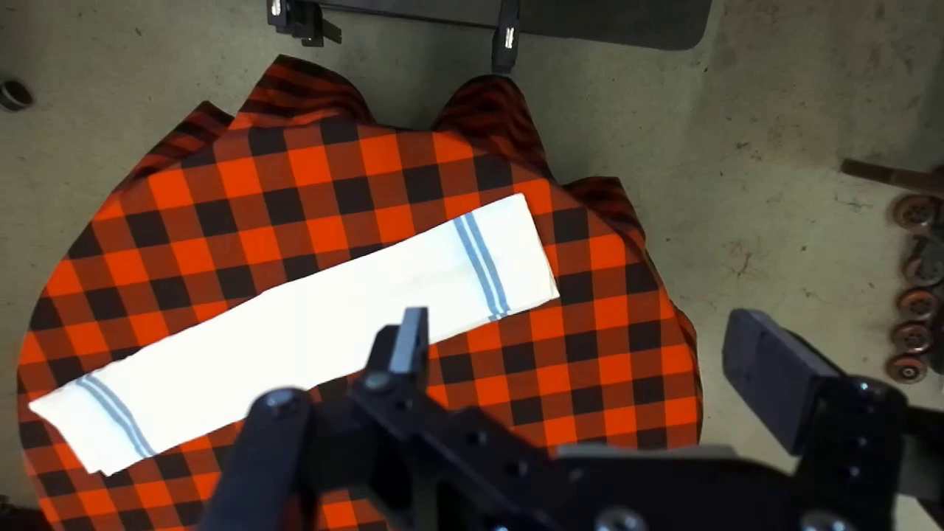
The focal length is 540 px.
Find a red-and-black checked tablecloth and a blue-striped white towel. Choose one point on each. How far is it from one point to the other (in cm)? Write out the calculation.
Red-and-black checked tablecloth: pixel (609, 308), depth ≈ 67.7 cm
Blue-striped white towel: pixel (294, 327), depth ≈ 67.3 cm
Gap in the image plane ≈ 39.3 cm
Depth gap = 67.7 - 67.3 = 0.4 cm
Straight-line distance = sqrt(gap in the image plane^2 + depth gap^2) = sqrt(39.3^2 + 0.4^2) = 39.3 cm
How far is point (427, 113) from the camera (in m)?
1.341
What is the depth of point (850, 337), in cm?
145.2
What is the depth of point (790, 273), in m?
1.390
